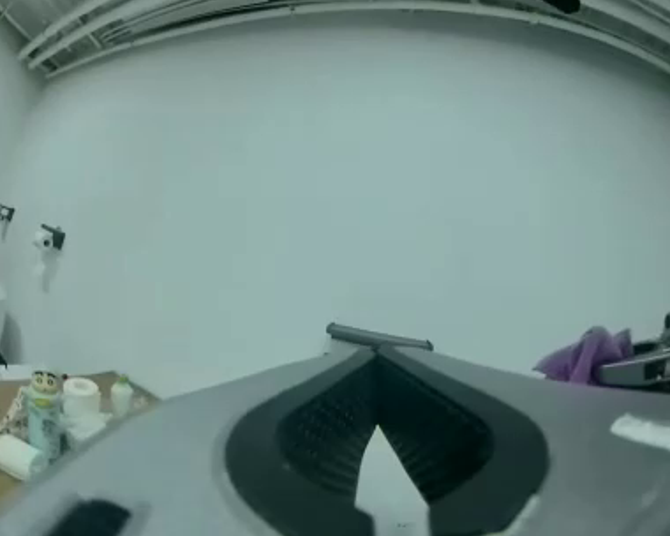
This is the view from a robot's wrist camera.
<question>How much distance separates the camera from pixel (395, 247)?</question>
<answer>83.4 centimeters</answer>
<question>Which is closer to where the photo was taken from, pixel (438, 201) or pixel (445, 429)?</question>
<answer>Pixel (445, 429)</answer>
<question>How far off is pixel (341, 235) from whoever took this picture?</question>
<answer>87.6 centimeters</answer>
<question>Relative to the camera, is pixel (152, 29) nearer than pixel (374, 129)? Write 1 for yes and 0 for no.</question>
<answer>0</answer>
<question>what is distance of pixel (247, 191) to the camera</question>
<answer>97.9 centimeters</answer>
